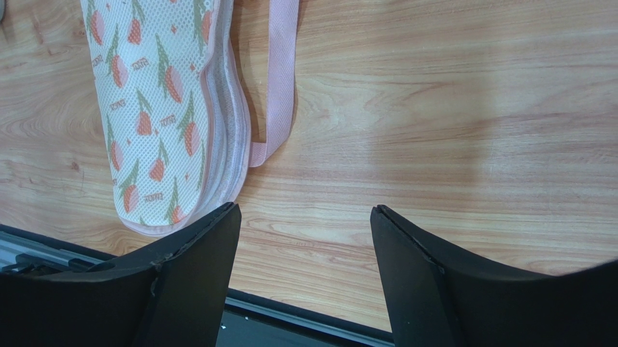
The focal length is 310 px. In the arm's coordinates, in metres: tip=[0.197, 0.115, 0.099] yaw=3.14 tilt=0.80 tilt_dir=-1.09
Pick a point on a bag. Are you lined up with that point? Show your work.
Bag: at (156, 108)
Going straight down, the gripper lands at: (359, 174)
Gap right in the image: about -0.176 m
Gap up in the image: about 0.051 m
Image right, in the arm's axes = (cos(yaw), sin(yaw)) = (cos(3.14), sin(3.14)) = (-1.000, 0.002)
Image up, in the arm's axes = (-sin(yaw), cos(yaw)) = (-0.002, -1.000)
Move = gap right * image right + gap up * image up = -0.176 * (-1.000, 0.002) + 0.051 * (-0.002, -1.000) = (0.176, -0.051) m
New position = tip + move = (0.197, 0.115) + (0.176, -0.051) = (0.373, 0.064) m
Length of the move = sqrt(0.176^2 + (-0.051)^2) = 0.183 m
Lined up (within 0.02 m)? 0.183 >= 0.02, so no
